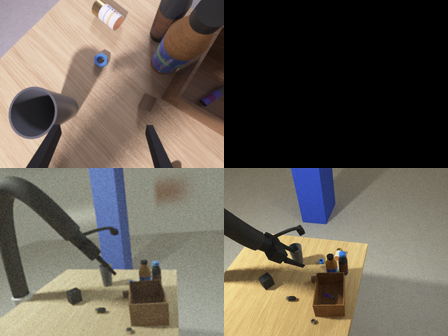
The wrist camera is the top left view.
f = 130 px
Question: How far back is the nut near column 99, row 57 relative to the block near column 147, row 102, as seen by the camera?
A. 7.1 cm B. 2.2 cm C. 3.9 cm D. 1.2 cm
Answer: C.

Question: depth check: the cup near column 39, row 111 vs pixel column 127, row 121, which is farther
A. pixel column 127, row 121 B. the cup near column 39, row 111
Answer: A.

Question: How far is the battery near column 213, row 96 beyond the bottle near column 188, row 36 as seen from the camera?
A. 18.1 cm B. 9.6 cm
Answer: B.

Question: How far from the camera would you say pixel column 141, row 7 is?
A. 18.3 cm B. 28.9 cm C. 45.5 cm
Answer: B.

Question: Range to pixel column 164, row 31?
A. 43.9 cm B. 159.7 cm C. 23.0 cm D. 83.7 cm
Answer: C.

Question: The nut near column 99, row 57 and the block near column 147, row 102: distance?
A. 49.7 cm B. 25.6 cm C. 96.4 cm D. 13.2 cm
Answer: D.

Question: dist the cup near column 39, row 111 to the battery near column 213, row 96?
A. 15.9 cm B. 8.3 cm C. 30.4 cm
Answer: C.

